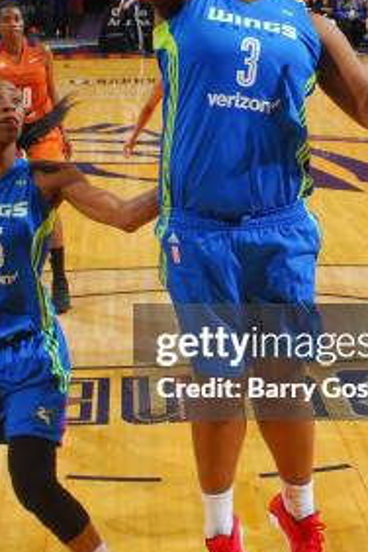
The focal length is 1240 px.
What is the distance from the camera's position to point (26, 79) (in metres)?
7.38

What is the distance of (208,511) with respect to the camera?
3.75 meters

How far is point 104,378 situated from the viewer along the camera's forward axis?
6.22 m

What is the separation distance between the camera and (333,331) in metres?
7.01

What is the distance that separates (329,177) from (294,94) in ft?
25.4

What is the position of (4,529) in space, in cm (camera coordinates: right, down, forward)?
(-66, 93, 470)

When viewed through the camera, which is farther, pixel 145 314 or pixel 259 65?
pixel 145 314

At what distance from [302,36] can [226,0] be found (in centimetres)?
25

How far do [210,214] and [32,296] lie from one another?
674 mm

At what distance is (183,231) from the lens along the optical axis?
11.5ft

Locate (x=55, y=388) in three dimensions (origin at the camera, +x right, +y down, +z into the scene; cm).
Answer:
(-38, 33, 377)

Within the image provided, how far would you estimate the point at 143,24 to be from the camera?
21.8 m

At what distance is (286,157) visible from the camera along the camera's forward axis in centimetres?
351

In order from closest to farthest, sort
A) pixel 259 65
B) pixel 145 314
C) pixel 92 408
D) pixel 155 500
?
pixel 259 65 → pixel 155 500 → pixel 92 408 → pixel 145 314

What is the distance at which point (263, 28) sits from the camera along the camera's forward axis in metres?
3.45

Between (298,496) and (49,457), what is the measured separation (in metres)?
0.79

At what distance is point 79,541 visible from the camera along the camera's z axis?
12.5 feet

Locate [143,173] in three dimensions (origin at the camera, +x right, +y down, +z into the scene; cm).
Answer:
(-36, -91, 1100)

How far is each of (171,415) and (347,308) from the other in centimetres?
182

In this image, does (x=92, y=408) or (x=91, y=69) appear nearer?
(x=92, y=408)

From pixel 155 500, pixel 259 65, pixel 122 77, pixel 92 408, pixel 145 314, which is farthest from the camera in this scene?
pixel 122 77

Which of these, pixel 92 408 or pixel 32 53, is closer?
pixel 92 408

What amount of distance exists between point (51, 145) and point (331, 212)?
348 centimetres
